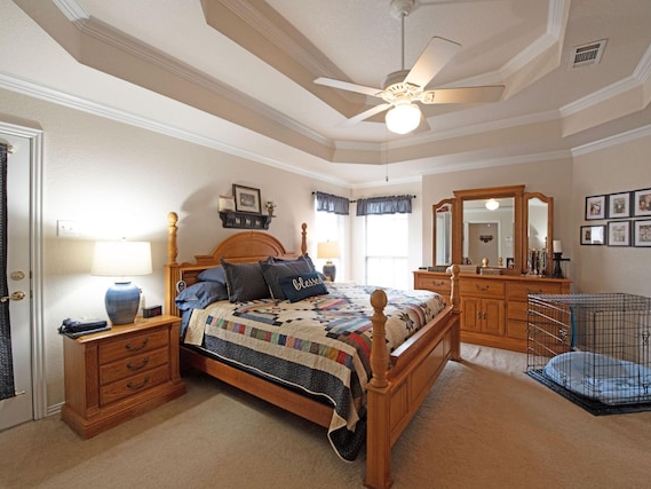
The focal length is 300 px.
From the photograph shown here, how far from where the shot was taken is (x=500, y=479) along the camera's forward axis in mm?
1654

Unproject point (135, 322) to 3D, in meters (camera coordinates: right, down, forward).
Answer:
(-1.55, 0.64, 2.49)

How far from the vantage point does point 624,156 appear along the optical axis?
310 centimetres

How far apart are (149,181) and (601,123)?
446 centimetres

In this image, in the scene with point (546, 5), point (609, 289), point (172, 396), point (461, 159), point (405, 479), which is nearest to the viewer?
point (405, 479)

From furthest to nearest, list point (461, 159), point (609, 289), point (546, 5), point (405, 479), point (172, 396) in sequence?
1. point (461, 159)
2. point (609, 289)
3. point (172, 396)
4. point (546, 5)
5. point (405, 479)

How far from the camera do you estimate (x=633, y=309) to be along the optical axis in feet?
8.75

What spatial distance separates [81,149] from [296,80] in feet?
6.13

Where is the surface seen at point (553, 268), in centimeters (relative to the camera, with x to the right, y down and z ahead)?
(292, 31, 368)

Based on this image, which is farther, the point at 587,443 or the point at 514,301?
the point at 514,301

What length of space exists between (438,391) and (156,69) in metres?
3.60

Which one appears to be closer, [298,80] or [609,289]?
[298,80]

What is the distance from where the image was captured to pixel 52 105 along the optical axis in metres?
2.34

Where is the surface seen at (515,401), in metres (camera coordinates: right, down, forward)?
(1.61, 1.32, 2.44)

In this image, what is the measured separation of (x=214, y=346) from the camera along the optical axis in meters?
2.52

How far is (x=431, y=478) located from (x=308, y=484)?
703mm

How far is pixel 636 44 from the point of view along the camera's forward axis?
2146 mm

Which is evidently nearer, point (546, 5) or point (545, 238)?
point (546, 5)

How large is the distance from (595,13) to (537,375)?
3004mm

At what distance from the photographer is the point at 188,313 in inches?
112

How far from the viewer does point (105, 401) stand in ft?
7.20

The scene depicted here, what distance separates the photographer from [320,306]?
8.71 ft

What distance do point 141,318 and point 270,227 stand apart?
2.01 m
